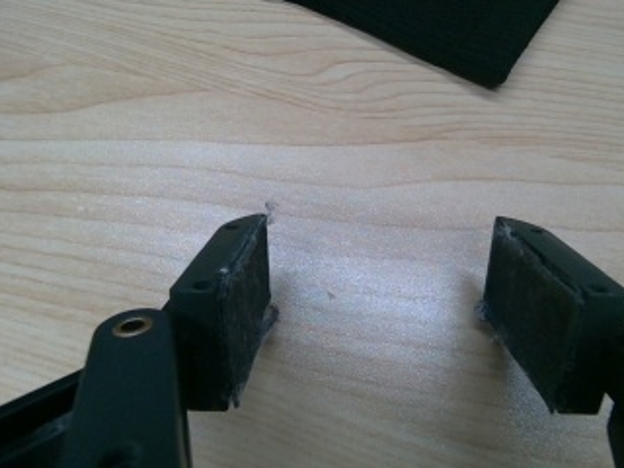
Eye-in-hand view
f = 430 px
The point at (433, 75) lies at roughly fourteen centimetres from the camera.
Measured in 3D, the distance from the point at (197, 75) to the point at (433, 75) is eight centimetres.
Depth comparison of the point at (233, 207) and the point at (197, 75): the farther is the point at (197, 75).
Measured from the camera, the farther of the point at (324, 357) and the point at (525, 75) is the point at (525, 75).
The range from the camera to the point at (318, 223) is twelve centimetres.
